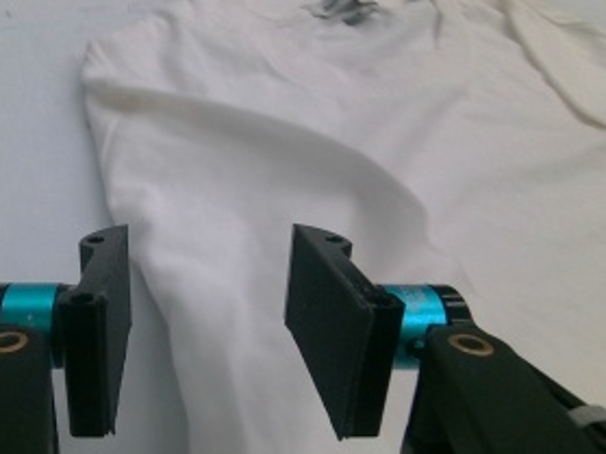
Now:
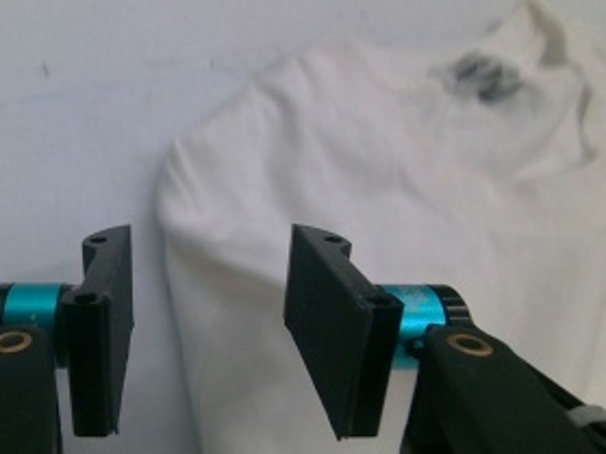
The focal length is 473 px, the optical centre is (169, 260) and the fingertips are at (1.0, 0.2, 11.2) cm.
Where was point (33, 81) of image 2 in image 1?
[0, 19]
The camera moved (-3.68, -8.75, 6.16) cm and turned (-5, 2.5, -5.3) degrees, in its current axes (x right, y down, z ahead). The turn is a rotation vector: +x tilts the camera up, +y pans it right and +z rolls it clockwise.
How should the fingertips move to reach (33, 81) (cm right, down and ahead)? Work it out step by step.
In image 1: (0, 19)
Lens distortion: small
With the camera's turn undone = (0, 19) rotated by (5, -2.5, 5.3) degrees = (-7, -57)
Shift in y = -57 - 81 = -138 px
Pixels from centre = -57 - 260 = -317 px
Depth = (focal length * move down - pixels from centre * move ahead) / shift = (473 * (-8.75) - (-317) * 6.16) / (-138) = (-4138.75 - (-1952.72)) / (-138) = -2186.03 / (-138) = 15.8 cm
Right of the camera = (x - centre x) * depth / focal length = (33 - 169) * 15.8 / 473 = -4.5 cm
Down from the camera = (y - centre y) * depth / focal length = (81 - 260) * 15.8 / 473 = -6.0 cm
Offset = (right, down, depth) - fingertips = (-4.5, -6.0, 15.8) - (1.0, 0.2, 11.2) = (-5.5, -6.2, 4.6) cm
Between the fingers? no
